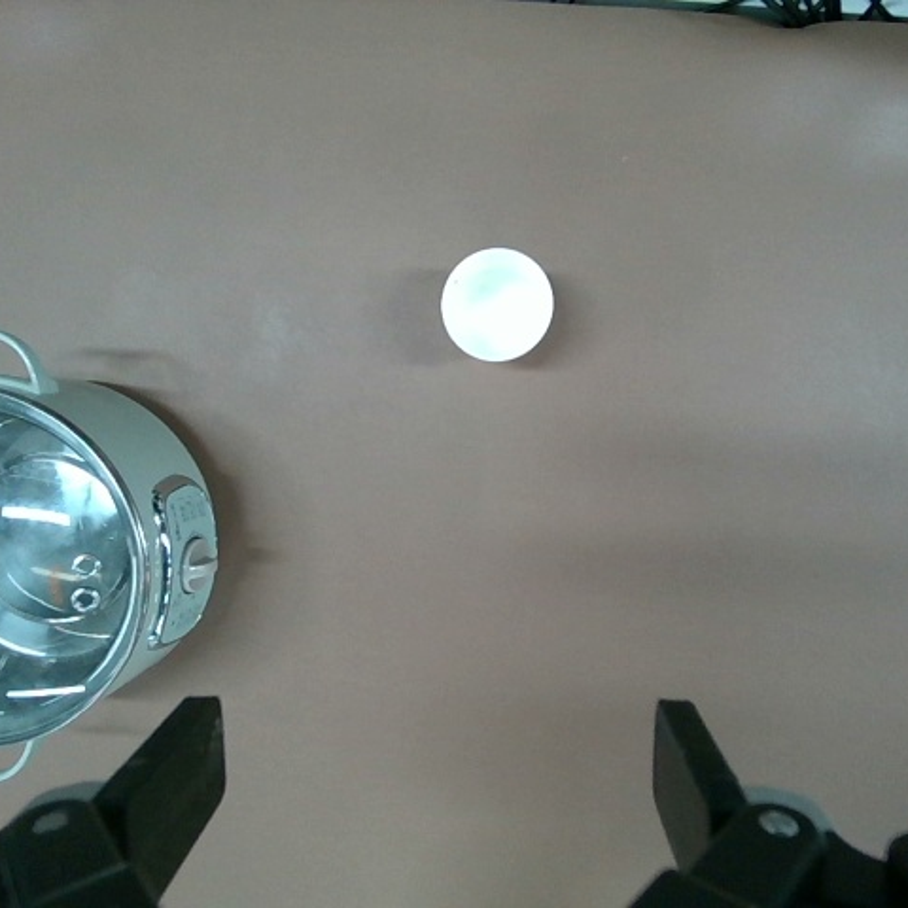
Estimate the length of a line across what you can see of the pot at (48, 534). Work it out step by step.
True span ~ 24.7 cm
Opposite edges: (45, 369), (45, 734)
Span in the image = 734 - 369 = 365 px
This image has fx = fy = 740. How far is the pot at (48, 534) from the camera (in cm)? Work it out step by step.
Distance from the camera = focal length * true span / span in the image = 740 * 24.7 / 365 = 50.1 cm
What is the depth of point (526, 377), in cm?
59.3
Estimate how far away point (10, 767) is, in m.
0.570
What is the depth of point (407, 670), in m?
0.616
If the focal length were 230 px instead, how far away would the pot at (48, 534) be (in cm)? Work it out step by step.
Distance from the camera = focal length * true span / span in the image = 230 * 24.7 / 365 = 15.6 cm
